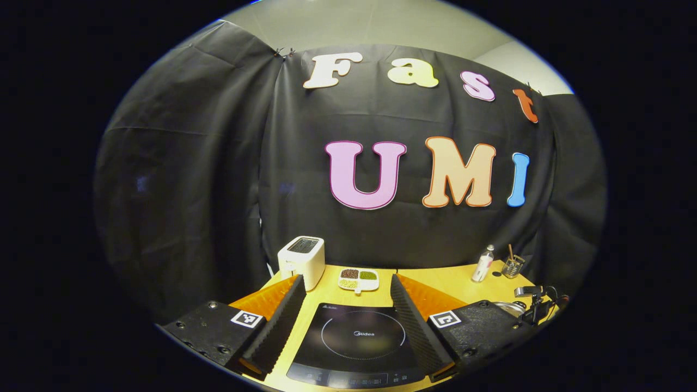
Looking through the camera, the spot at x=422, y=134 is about 57.9 cm away.
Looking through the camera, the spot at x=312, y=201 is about 73.1 cm away.
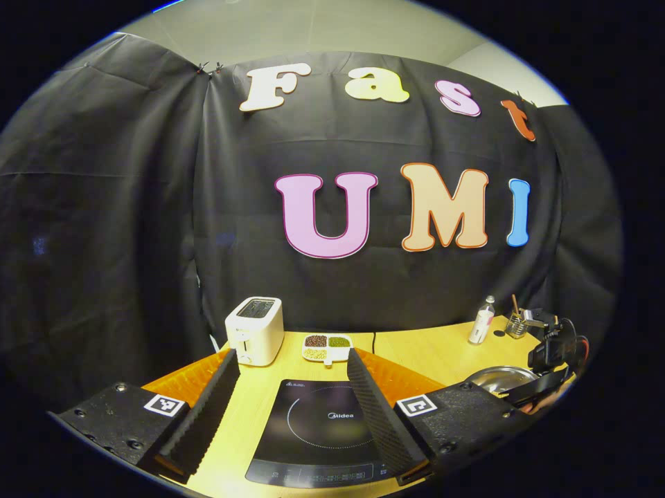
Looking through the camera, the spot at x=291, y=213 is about 68.3 cm away.
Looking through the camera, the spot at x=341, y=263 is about 69.5 cm away.
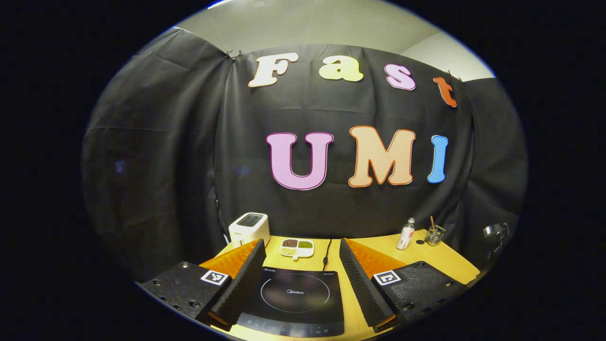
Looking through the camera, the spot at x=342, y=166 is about 65.1 cm away.
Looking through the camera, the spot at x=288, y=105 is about 66.0 cm away.
